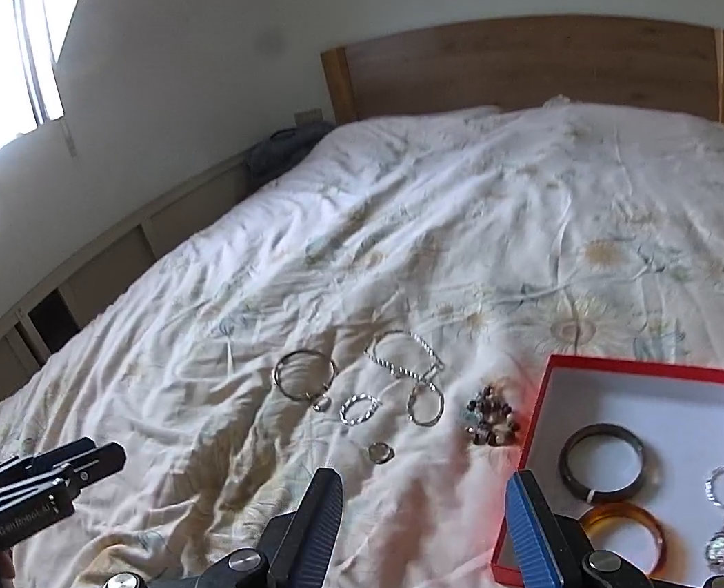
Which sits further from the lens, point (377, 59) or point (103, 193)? I'd go with point (377, 59).
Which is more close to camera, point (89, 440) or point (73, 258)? Point (89, 440) is closer.
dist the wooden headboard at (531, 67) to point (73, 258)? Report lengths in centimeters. They're about 191 cm apart.
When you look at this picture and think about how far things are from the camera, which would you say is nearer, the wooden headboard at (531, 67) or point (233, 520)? It looks like point (233, 520) is nearer.
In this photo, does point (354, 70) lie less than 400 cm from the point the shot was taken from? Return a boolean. True
